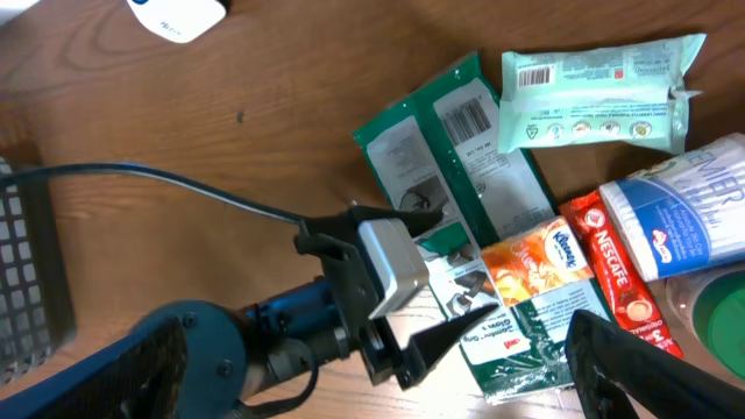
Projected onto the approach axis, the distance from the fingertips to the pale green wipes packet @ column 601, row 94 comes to 22.0 cm.
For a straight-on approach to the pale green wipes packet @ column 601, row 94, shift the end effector 17.3 cm right and 3.1 cm up.
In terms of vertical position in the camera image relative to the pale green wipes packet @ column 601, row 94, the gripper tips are further down.
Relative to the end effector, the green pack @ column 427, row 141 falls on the right.
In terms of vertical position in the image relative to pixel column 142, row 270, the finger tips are further down.
